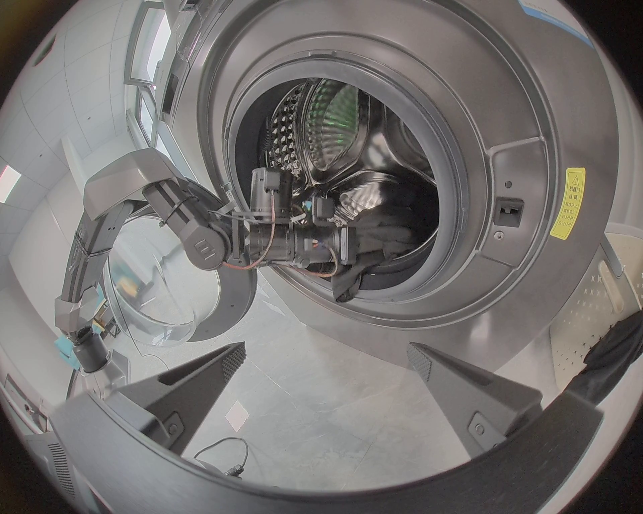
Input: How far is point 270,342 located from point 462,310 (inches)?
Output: Estimated: 26.0 inches.
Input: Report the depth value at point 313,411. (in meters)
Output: Estimated at 0.393 meters.
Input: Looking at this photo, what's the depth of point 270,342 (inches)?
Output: Point 270,342 sits about 24.9 inches away.
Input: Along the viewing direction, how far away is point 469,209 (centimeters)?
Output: 10.6 centimeters.
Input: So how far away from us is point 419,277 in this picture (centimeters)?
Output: Around 17.9 centimeters.
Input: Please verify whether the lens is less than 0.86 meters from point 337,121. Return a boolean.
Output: True
